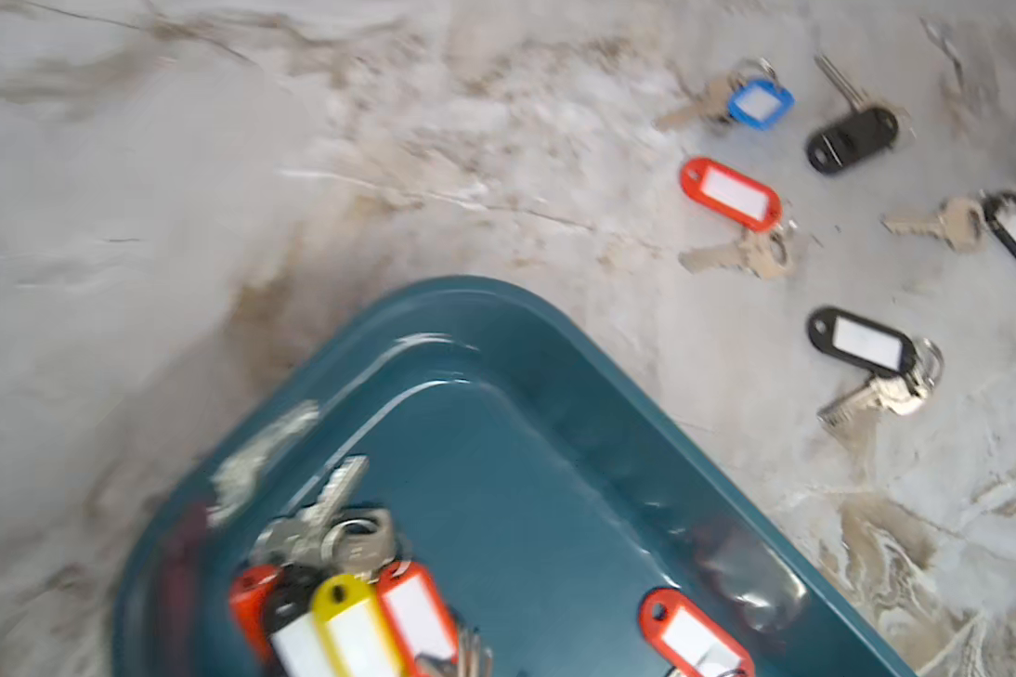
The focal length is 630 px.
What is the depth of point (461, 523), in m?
0.239
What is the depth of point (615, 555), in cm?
24.3
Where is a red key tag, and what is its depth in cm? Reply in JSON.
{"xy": [688, 637], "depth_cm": 23.8}
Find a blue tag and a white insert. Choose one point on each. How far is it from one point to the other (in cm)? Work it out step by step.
Blue tag: at (762, 99), depth ≈ 28.8 cm
White insert: at (867, 344), depth ≈ 27.7 cm
Gap in the image plane ≈ 11.4 cm
Depth gap = 28.8 − 27.7 = 1.1 cm
Distance = √(gap in the image plane² + depth gap²) = √(11.4² + 1.1²) = 11.5 cm
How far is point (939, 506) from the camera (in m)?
0.271
